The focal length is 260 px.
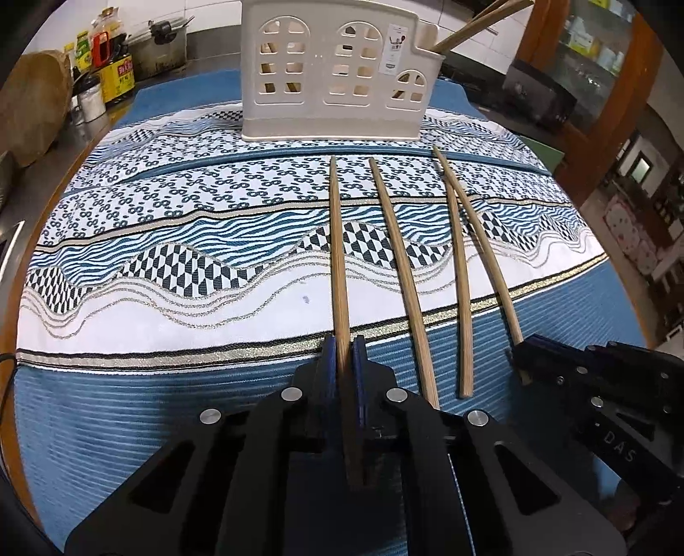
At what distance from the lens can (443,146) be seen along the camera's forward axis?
260 mm

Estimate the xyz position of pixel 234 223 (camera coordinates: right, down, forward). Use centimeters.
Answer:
(-7.3, -3.5, 16.1)

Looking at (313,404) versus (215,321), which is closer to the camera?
(313,404)

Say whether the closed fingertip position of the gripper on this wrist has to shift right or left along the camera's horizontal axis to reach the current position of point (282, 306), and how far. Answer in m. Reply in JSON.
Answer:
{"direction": "left", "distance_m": 0.033}

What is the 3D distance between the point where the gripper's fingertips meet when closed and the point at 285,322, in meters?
0.032

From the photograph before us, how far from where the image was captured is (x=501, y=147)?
311mm

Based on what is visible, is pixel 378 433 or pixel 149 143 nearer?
pixel 378 433

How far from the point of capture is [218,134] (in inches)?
8.42

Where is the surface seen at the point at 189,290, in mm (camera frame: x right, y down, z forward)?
(-88, 8, 130)

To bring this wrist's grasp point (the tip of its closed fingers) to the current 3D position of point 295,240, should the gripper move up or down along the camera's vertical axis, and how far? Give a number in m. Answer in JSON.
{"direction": "up", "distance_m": 0.057}

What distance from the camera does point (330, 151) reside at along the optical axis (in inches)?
8.58

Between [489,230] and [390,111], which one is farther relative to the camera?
[390,111]

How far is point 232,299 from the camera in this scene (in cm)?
13.2

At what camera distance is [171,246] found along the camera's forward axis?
0.467 feet

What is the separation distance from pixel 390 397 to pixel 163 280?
0.138m

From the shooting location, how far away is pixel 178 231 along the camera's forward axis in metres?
0.150

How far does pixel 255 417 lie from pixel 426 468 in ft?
0.164

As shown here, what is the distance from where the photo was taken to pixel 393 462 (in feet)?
0.327

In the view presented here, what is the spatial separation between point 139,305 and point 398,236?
16.8 centimetres

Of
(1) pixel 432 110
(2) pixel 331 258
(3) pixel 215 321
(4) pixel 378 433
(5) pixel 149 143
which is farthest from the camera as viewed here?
(1) pixel 432 110

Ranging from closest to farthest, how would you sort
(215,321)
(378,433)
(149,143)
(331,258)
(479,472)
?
(479,472) → (378,433) → (215,321) → (331,258) → (149,143)

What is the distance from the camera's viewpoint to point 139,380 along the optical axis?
9.7 centimetres

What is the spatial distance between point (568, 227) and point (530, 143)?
0.720 metres

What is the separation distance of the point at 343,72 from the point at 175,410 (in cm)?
26.3

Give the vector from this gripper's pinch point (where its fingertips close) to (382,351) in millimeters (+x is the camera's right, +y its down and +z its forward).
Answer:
(19, 4, 0)

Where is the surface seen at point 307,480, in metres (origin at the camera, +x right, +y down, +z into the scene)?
(-0.017, 0.091, 0.091)

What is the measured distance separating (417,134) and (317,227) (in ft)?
0.603
